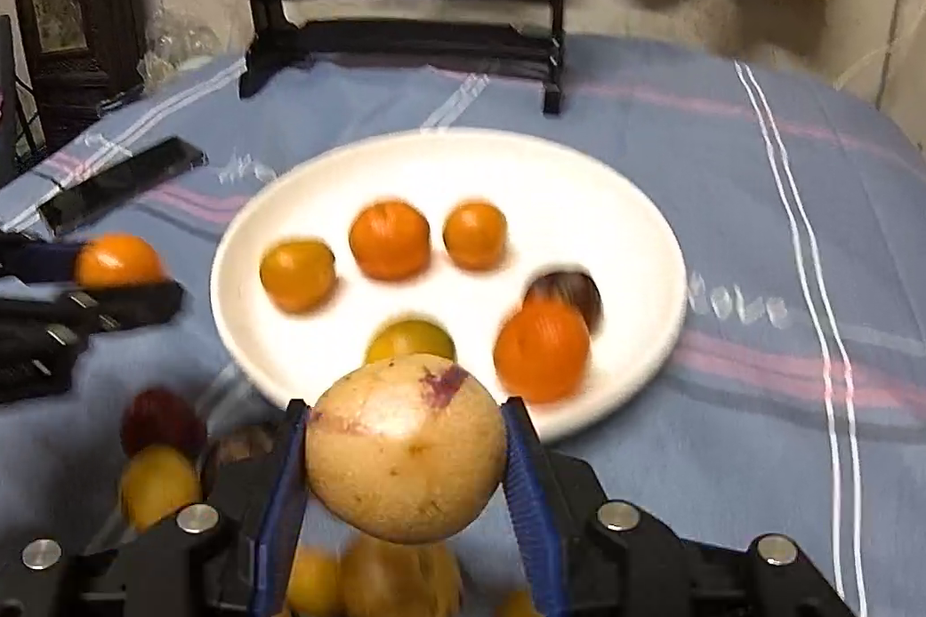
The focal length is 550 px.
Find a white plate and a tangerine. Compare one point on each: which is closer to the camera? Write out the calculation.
White plate: pixel (573, 211), depth ≈ 33.6 cm
Tangerine: pixel (543, 342), depth ≈ 22.1 cm
Comparison: 22.1 < 33.6
Closer: tangerine
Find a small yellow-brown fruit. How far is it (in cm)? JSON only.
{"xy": [399, 591], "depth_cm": 15.0}
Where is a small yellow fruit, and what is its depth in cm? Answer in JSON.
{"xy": [157, 483], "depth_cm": 18.6}
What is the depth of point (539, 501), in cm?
8.1
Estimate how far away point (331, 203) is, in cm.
36.3
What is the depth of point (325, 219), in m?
0.355
